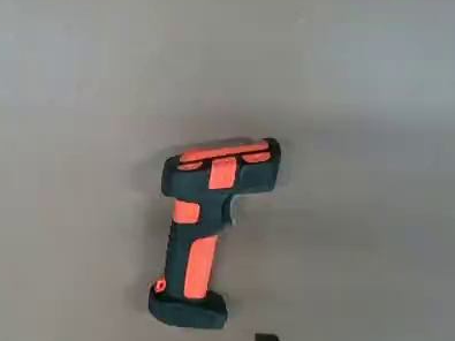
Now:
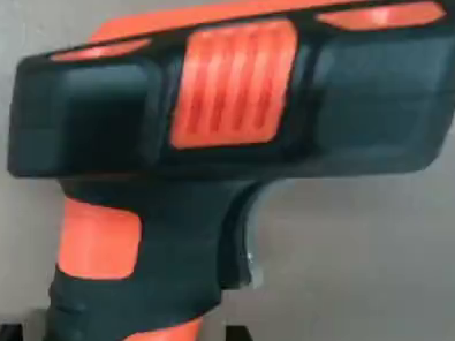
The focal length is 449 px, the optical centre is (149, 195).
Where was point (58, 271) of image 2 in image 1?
[172, 221]
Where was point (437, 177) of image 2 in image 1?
[300, 187]
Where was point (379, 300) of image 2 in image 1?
[282, 232]
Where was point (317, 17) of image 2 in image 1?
[242, 156]
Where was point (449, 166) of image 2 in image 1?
[304, 182]
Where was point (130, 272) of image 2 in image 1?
[196, 220]
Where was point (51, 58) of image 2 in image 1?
[177, 167]
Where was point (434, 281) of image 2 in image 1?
[303, 224]
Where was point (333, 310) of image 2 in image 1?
[265, 236]
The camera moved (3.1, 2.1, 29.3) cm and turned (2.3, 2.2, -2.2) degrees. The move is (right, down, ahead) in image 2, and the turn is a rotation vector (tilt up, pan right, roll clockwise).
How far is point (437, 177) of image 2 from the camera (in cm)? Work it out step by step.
In image 1: (300, 187)
Lens distortion: small
With the camera's turn undone = (300, 187) rotated by (-2.3, -2.2, 2.2) degrees = (281, 210)
Shift in x = 281 − 437 = -156 px
Pixels from centre = 281 − 149 = 132 px
Depth = (focal length × move right − pixels from centre × move ahead) / shift = (449 × 3.1 − 132 × 29.3) / (-156) = (1391.9 − 3867.6) / (-156) = -2475.7 / (-156) = 15.9 cm
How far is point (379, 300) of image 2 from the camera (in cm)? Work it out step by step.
In image 1: (282, 232)
Lens distortion: small
With the camera's turn undone = (282, 232) rotated by (-2.3, -2.2, 2.2) degrees = (262, 254)
Shift in x = 262 − 379 = -117 px
Pixels from centre = 262 − 149 = 113 px
Depth = (focal length × move right − pixels from centre × move ahead) / shift = (449 × 3.1 − 113 × 29.3) / (-117) = (1391.9 − 3310.9) / (-117) = -1919 / (-117) = 16.4 cm
